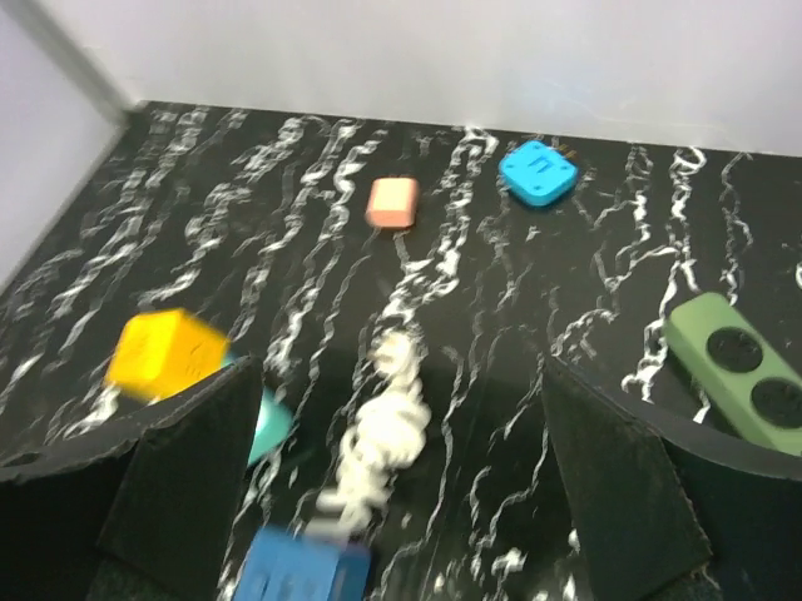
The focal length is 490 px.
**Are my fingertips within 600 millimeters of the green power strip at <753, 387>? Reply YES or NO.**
YES

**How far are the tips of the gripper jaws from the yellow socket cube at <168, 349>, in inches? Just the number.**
11.6

